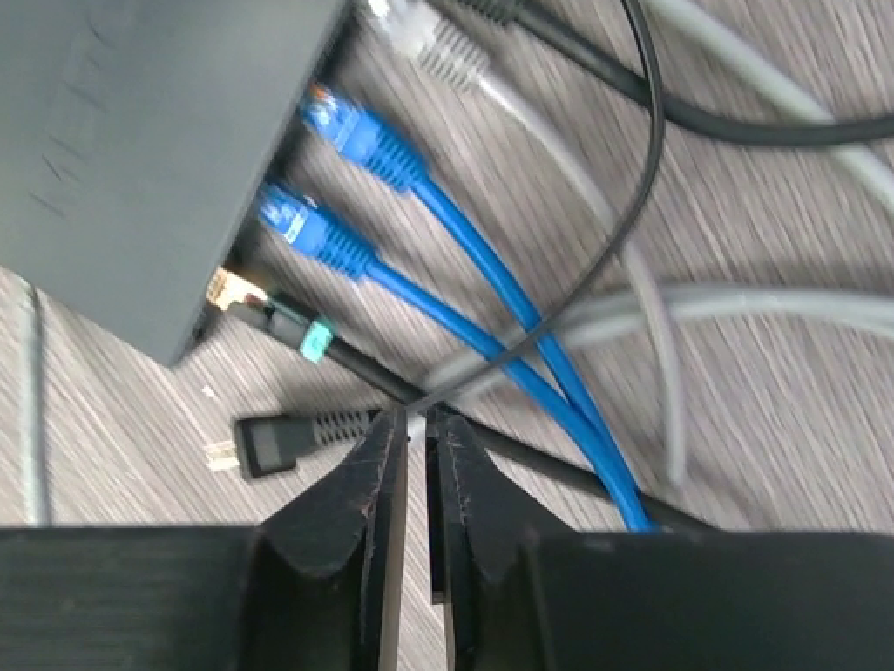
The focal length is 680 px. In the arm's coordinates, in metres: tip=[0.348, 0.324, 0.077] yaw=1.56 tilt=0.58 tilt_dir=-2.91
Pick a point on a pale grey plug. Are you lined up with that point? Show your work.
Pale grey plug: pixel (415, 32)
Spot straight below the gripper: (453, 347)
Error right in the image ≈ -0.008 m
Error up in the image ≈ 0.084 m
Image right, in the arm's axes = (cos(yaw), sin(yaw)) = (cos(1.56), sin(1.56)) = (0.011, 1.000)
Image up, in the arm's axes = (-sin(yaw), cos(yaw)) = (-1.000, 0.011)
Move = error right * image right + error up * image up = -0.008 * (0.011, 1.000) + 0.084 * (-1.000, 0.011) = (-0.084, -0.007) m
New position = tip + move = (0.348, 0.324) + (-0.084, -0.007) = (0.264, 0.317) m
Distance to move = sqrt((-0.084)^2 + (-0.007)^2) = 0.084 m
Lined up (within 0.02 m)? 0.084 >= 0.02, so no
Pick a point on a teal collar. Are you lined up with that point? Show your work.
Teal collar: pixel (318, 340)
Spot straight below the gripper: (453, 347)
Error right in the image ≈ -0.036 m
Error up in the image ≈ 0.006 m
Image right, in the arm's axes = (cos(yaw), sin(yaw)) = (cos(1.56), sin(1.56)) = (0.011, 1.000)
Image up, in the arm's axes = (-sin(yaw), cos(yaw)) = (-1.000, 0.011)
Move = error right * image right + error up * image up = -0.036 * (0.011, 1.000) + 0.006 * (-1.000, 0.011) = (-0.006, -0.036) m
New position = tip + move = (0.348, 0.324) + (-0.006, -0.036) = (0.342, 0.288) m
Distance to move = sqrt((-0.006)^2 + (-0.036)^2) = 0.036 m
Lined up (within 0.02 m)? 0.036 >= 0.02, so no
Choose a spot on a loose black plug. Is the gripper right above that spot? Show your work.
Loose black plug: pixel (269, 441)
Spot straight below the gripper: (453, 347)
Error right in the image ≈ -0.052 m
Error up in the image ≈ -0.027 m
Image right, in the arm's axes = (cos(yaw), sin(yaw)) = (cos(1.56), sin(1.56)) = (0.011, 1.000)
Image up, in the arm's axes = (-sin(yaw), cos(yaw)) = (-1.000, 0.011)
Move = error right * image right + error up * image up = -0.052 * (0.011, 1.000) + (-0.027) * (-1.000, 0.011) = (0.026, -0.052) m
New position = tip + move = (0.348, 0.324) + (0.026, -0.052) = (0.374, 0.272) m
Distance to move = sqrt(0.026^2 + (-0.052)^2) = 0.058 m
Lined up (within 0.02 m)? 0.058 >= 0.02, so no
